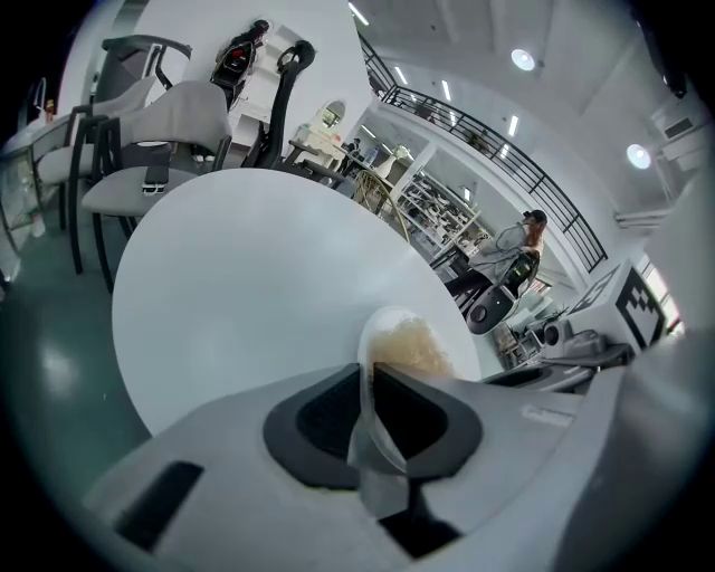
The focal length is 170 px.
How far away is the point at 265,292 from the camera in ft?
0.40

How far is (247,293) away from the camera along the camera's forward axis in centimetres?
11.1

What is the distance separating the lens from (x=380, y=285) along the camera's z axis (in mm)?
224

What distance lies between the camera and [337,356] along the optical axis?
0.12 metres

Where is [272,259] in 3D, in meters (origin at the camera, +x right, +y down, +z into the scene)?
(-0.082, -0.019, 0.143)

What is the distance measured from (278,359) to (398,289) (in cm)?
18.8

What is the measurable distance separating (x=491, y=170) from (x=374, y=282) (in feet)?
14.42

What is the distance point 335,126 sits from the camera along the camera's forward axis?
7.642 feet

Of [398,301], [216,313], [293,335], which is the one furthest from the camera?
[398,301]

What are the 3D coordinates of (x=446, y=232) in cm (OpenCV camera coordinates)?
(203.7, -114.6, 373.3)

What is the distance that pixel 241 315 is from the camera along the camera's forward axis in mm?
99

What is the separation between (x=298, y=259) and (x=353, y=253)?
3.50 inches

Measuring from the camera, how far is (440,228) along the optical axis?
12.407ft

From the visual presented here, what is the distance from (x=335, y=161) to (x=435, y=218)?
2.59 meters

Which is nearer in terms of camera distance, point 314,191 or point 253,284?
point 253,284

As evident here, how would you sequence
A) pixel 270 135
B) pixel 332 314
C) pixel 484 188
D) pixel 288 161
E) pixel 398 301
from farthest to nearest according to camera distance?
pixel 484 188, pixel 288 161, pixel 270 135, pixel 398 301, pixel 332 314

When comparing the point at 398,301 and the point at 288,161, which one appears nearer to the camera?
the point at 398,301

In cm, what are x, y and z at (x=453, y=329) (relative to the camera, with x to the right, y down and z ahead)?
(16.7, 8.9, 27.9)

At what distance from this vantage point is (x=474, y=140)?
2856 millimetres

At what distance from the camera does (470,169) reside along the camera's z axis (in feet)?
9.68

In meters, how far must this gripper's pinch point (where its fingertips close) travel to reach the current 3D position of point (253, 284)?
0.10

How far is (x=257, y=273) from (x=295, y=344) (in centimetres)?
6.6

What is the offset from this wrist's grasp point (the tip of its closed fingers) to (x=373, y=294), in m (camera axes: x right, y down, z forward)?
(0.007, -0.036, 0.094)

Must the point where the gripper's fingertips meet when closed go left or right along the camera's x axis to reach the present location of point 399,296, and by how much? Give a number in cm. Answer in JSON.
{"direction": "right", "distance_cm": 4.6}

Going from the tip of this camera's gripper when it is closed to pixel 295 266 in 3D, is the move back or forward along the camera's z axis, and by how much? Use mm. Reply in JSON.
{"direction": "forward", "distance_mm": 46}

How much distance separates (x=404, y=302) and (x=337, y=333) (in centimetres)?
12.9

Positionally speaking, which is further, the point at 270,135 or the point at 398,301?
the point at 270,135
